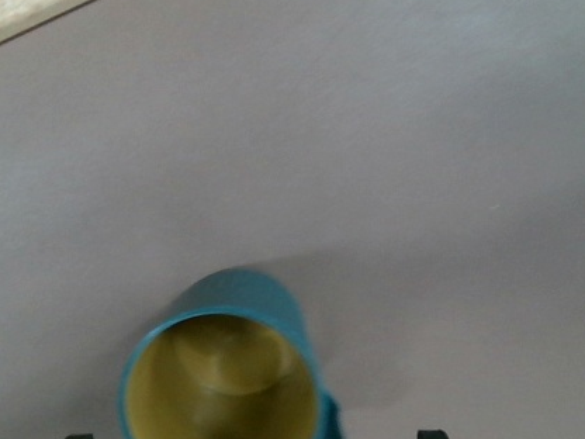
Could you estimate how far the cup @ (227, 389) is from the camera?
a) 304 millimeters
b) 1310 millimeters
c) 631 millimeters
d) 2720 millimeters
a)
In this image, is the spot at pixel (512, 37) over 610 millimeters away from the camera?
a) No
b) Yes
a)
From this vantage point, how far off is the spot at pixel (16, 372)?
a) 175 millimeters
b) 532 millimeters
c) 926 millimeters
d) 305 millimeters
d)
does the spot at pixel (18, 400) exceed 100 millimeters in distance from the camera
a) No
b) Yes
b)
